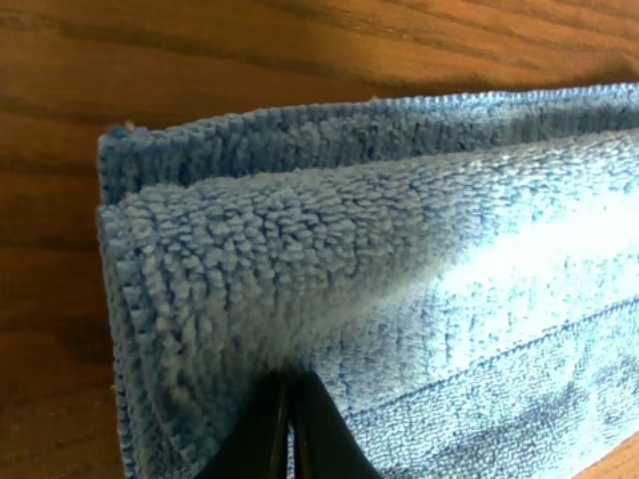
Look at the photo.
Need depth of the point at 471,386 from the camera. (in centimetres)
12.2 centimetres
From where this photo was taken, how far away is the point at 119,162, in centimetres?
7.7 centimetres
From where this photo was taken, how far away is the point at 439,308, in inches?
4.3 inches
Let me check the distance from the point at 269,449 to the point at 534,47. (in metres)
0.135 metres
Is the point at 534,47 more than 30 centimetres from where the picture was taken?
no
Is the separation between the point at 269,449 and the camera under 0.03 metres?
no
